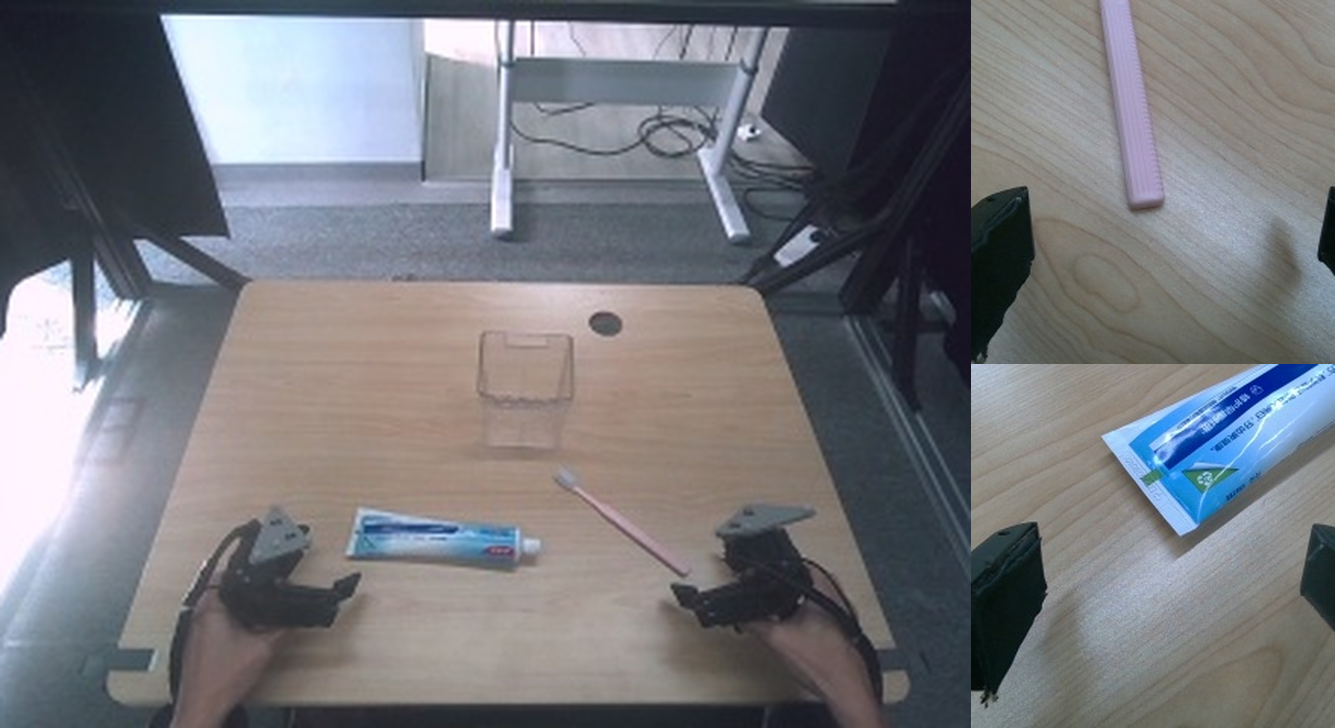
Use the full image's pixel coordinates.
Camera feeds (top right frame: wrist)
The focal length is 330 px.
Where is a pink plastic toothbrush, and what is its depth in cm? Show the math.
Position in the image: (1132, 106)
Endpoints: (1115, 105), (1146, 101)
Span in pixels = √((1146 - 1115)² + (105 - 101)²) = 31 px
Physical span ≈ 1.2 cm
Depth = focal length × physical span / span in pixels = 330 × 1.2 / 31 = 12.8 cm
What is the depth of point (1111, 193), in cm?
11.8
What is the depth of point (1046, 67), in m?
0.134
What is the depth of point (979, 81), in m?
0.133
